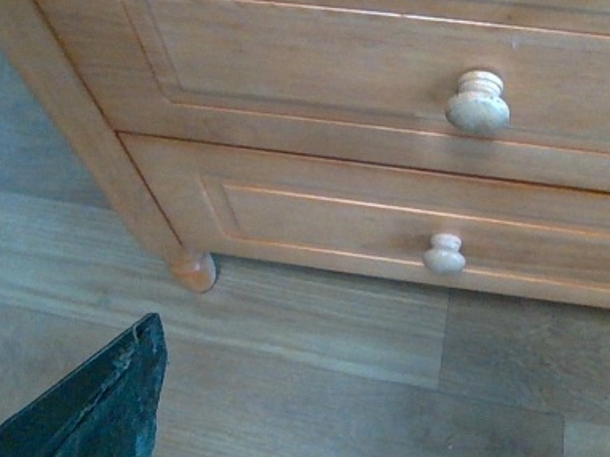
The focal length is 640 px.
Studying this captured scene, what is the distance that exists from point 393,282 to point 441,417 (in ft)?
0.402

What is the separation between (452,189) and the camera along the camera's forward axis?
12.99 inches

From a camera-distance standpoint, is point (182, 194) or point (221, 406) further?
point (221, 406)

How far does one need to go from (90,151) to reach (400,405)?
0.310 meters

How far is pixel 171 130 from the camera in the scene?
13.19 inches

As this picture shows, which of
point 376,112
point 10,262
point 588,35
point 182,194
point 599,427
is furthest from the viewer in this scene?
point 10,262

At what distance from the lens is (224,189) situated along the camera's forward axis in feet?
1.261

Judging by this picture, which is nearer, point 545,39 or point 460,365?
point 545,39

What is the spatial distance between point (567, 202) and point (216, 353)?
339 mm

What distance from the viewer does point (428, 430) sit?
0.508 metres

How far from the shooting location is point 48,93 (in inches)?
12.91

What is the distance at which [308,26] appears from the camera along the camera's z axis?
245mm

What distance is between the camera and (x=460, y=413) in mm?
511

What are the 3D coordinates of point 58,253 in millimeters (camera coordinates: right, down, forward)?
(-229, 22, 617)

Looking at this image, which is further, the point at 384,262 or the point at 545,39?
the point at 384,262

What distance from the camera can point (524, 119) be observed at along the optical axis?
265 millimetres

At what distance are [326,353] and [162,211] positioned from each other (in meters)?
0.198

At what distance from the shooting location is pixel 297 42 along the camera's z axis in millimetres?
254

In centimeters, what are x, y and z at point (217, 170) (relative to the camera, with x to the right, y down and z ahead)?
(-4.8, -3.3, 36.3)

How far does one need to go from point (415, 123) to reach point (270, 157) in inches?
3.50

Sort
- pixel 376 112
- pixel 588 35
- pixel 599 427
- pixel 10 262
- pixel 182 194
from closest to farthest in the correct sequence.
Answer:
pixel 588 35 → pixel 376 112 → pixel 182 194 → pixel 599 427 → pixel 10 262

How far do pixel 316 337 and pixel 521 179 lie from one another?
28.8 centimetres

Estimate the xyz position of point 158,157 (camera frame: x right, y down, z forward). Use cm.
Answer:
(-8.1, -4.0, 36.4)
